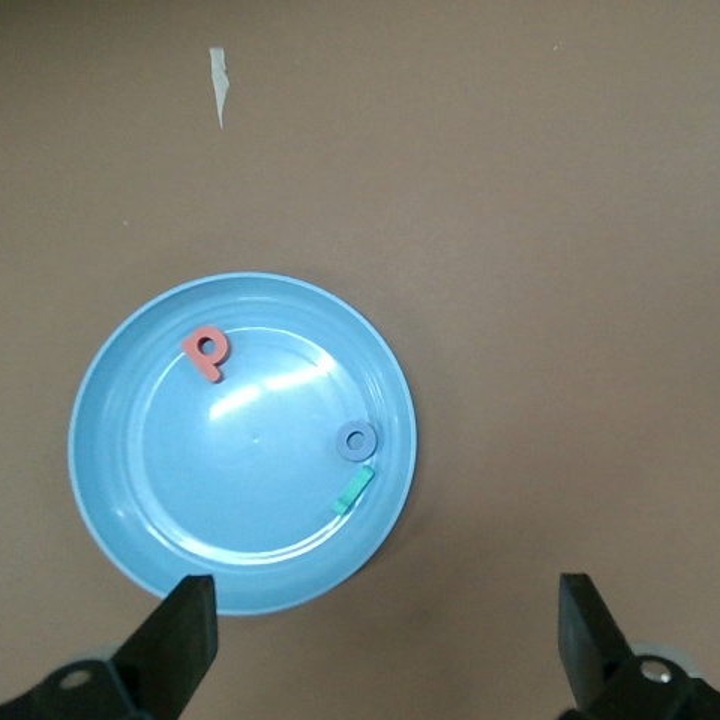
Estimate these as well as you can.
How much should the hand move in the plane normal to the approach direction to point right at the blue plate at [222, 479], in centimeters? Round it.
left 11 cm and down 2 cm
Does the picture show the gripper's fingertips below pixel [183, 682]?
no
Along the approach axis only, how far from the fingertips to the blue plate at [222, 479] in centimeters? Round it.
about 18 cm
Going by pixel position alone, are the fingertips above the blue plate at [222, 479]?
no
